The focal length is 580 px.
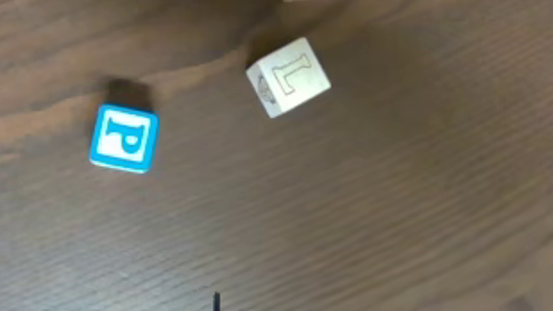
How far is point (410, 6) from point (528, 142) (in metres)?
0.111

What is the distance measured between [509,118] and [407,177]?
0.077 m

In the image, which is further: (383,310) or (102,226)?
(383,310)

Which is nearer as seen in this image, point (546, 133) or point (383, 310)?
point (383, 310)

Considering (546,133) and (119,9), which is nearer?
(119,9)

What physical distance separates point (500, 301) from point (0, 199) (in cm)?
29.8

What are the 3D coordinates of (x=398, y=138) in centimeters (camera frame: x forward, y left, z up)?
(36.1, -7.1, 1.0)

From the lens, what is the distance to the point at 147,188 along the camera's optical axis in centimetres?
31.8

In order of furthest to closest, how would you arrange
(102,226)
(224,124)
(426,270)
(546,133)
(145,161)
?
(546,133) → (426,270) → (224,124) → (102,226) → (145,161)

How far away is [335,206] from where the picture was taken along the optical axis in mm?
347

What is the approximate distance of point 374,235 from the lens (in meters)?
0.352

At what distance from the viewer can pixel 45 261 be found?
299mm

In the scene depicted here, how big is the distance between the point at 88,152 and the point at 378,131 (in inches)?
6.68

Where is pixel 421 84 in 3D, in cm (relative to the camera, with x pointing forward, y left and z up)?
(36.7, -8.5, 4.2)

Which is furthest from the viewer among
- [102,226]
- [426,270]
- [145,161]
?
[426,270]

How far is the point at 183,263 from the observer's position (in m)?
0.320

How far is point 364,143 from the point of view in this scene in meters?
0.354

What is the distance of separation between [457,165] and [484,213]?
3.4 centimetres

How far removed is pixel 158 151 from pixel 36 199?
0.072m

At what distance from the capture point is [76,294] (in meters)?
0.303

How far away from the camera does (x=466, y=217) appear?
14.50 inches

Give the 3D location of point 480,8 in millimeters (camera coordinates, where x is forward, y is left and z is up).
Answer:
(382, -124, 91)

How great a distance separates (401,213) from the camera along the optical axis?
0.357 metres
